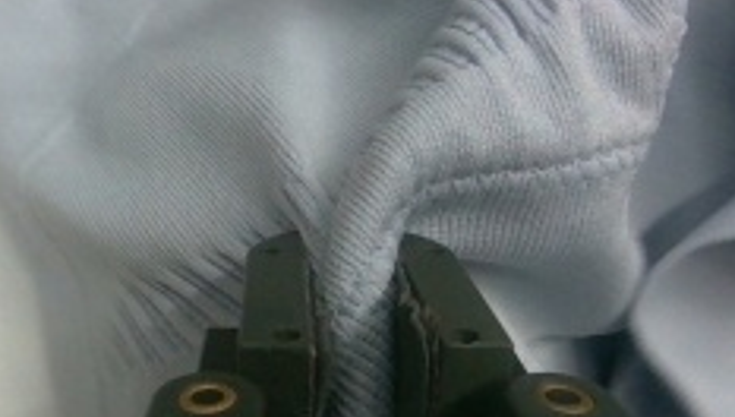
**distance from camera to the surface at column 342, row 178, in centimetres? Tell me briefly.**
That's 12.1 cm.

**distance from camera to the surface at column 474, row 409, in centimetres? Tell me briefly.**
That's 7.9 cm.

**distance from camera to the surface at column 339, row 225, in centimetres? Tell me briefly.**
That's 10.5 cm.

**distance from camera to the surface at column 83, row 222, in centimetres? Tell me briefly.**
That's 14.3 cm.

**distance from camera to the surface at column 225, row 377, in centimetres? Tell me briefly.**
That's 7.3 cm.

**distance from camera to the surface at column 115, row 181, in centimetres? Tell me briefly.**
That's 15.0 cm.

**Estimate how far from the lens the surface at column 399, row 244 is. Answer in centimetres. Tell me briefly.**
Its depth is about 10.9 cm.

